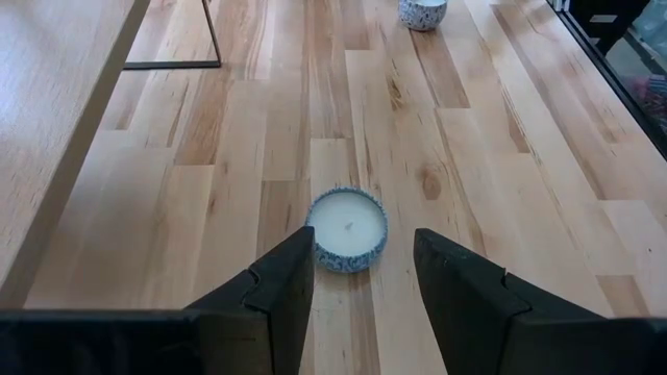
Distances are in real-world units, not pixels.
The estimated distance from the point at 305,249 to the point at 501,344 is 4.8 centimetres.
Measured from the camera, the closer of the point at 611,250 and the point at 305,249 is the point at 305,249.
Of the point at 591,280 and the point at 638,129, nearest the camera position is the point at 591,280.
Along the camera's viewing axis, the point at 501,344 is 6.1 centimetres out.
